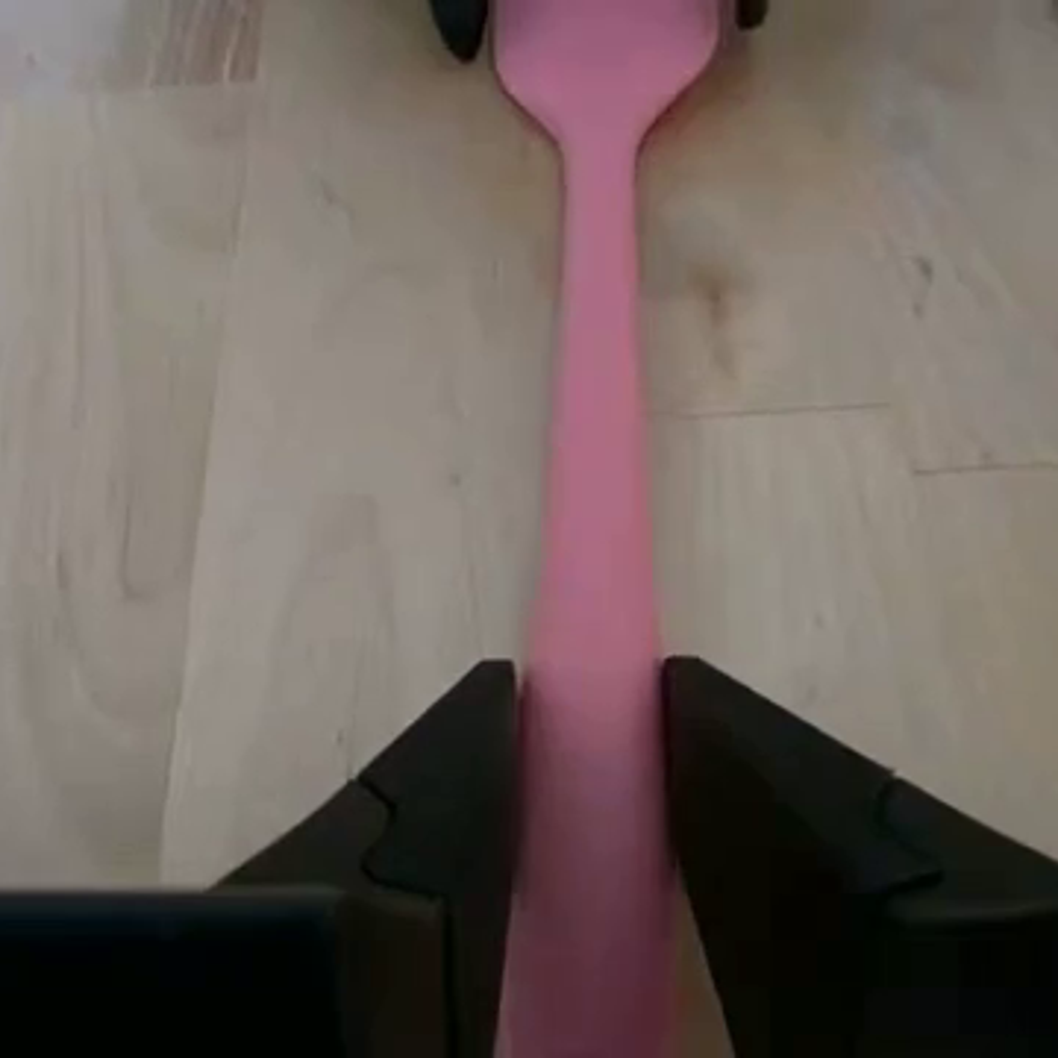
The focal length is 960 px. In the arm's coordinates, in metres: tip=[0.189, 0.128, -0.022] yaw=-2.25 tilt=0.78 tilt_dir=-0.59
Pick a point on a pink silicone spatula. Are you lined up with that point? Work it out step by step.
Pink silicone spatula: pixel (595, 57)
Going straight down, the gripper lands at: (583, 697)
Error right in the image ≈ 0.005 m
Error up in the image ≈ 0.103 m
Image right, in the arm's axes = (cos(yaw), sin(yaw)) = (cos(-2.25), sin(-2.25)) = (-0.628, -0.778)
Image up, in the arm's axes = (-sin(yaw), cos(yaw)) = (0.778, -0.628)
Move = error right × image right + error up × image up = 0.005 × (-0.628, -0.778) + 0.103 × (0.778, -0.628) = (0.077, -0.069) m
Target = tip + move = (0.189, 0.128) + (0.077, -0.069) = (0.266, 0.059) m
Distance to move = √(0.077² + (-0.069)²) = 0.103 m
Lined up (within 0.02 m)? 0.103 ≥ 0.02, so no
